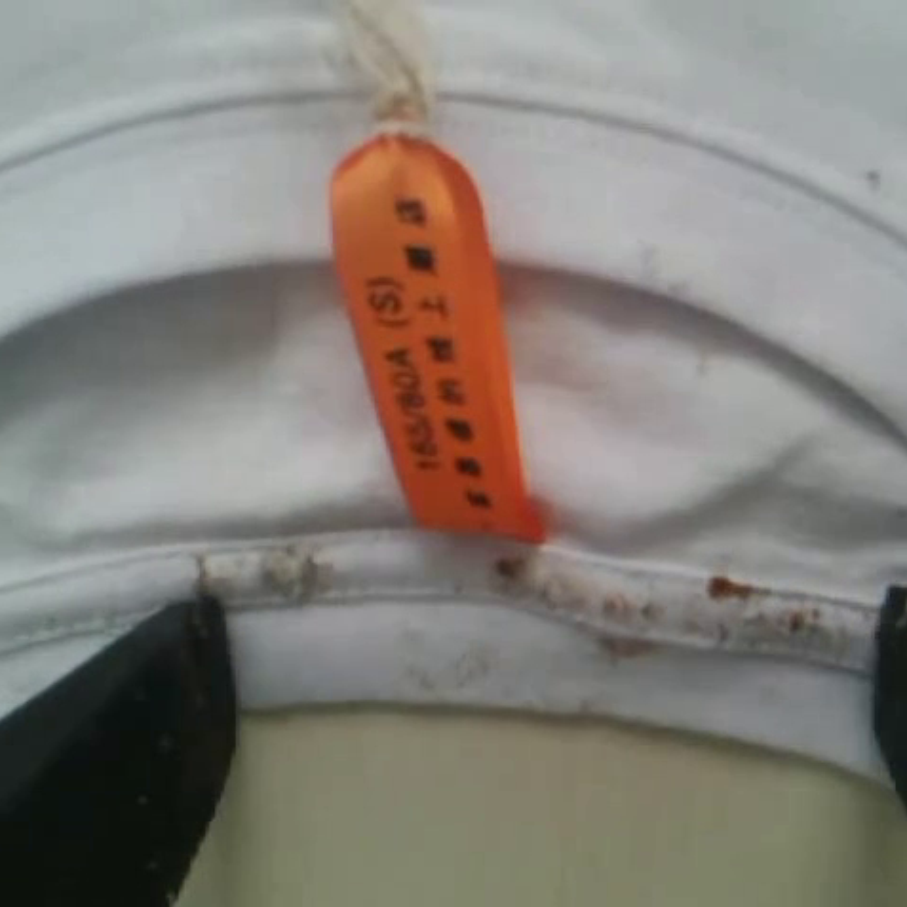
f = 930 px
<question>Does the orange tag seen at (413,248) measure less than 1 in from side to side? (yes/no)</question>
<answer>yes</answer>
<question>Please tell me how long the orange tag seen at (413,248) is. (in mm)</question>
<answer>Around 45 mm, longest side.</answer>
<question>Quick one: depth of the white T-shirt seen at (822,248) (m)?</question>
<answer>0.108 m or so.</answer>
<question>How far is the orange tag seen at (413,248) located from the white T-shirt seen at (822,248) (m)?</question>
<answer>Straight line: 0.048 m.</answer>
